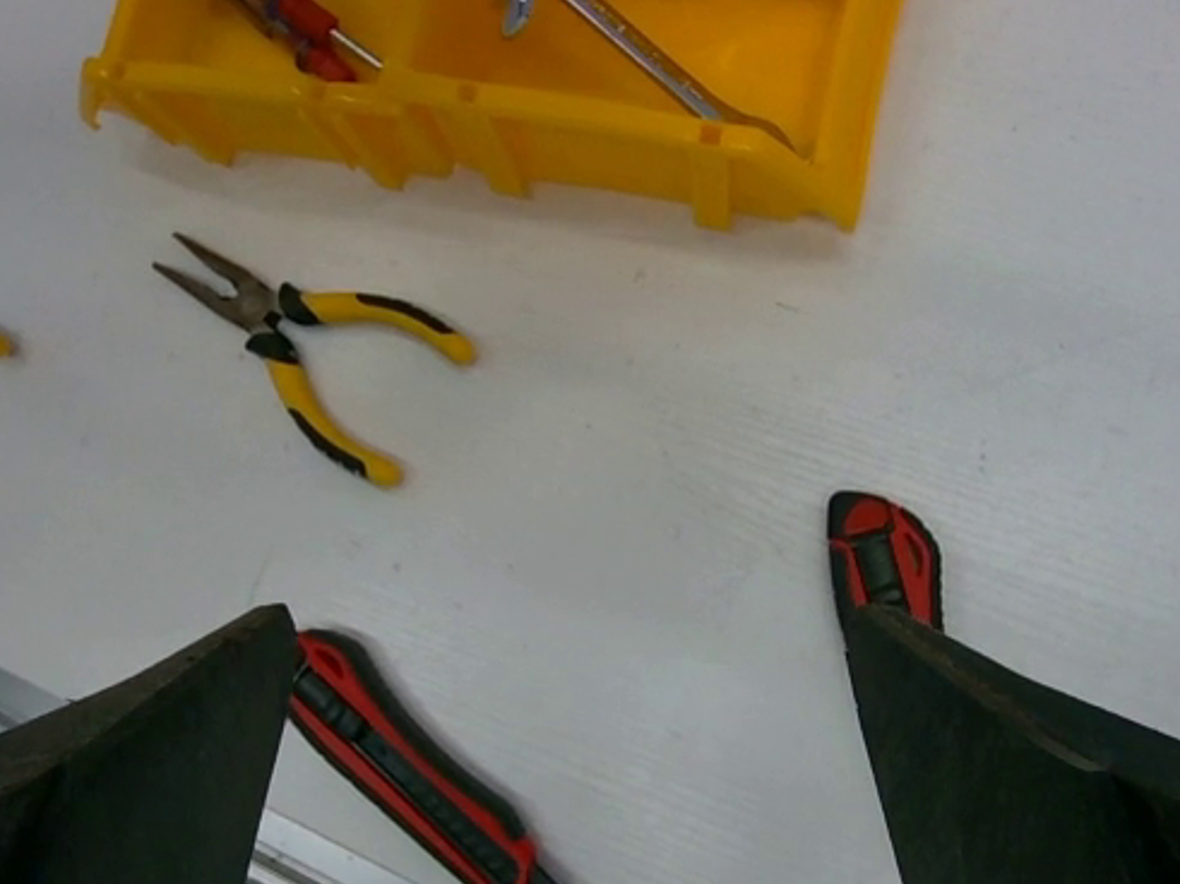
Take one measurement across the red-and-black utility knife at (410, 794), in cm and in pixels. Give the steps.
Actual size ~ 3.3 cm
Edge pixels: (388, 816), (451, 757)
Size in pixels = sqrt((451 - 388)**2 + (816 - 757)**2) = 86 px
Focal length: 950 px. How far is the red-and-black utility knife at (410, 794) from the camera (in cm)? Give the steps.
Depth = focal length * actual size / size in pixels = 950 * 3.3 / 86 = 36.5 cm
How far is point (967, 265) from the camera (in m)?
0.37
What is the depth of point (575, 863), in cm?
36.6
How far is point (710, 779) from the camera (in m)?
0.36
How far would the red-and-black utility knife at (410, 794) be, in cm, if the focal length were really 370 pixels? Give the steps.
Depth = focal length * actual size / size in pixels = 370 * 3.3 / 86 = 14.2 cm
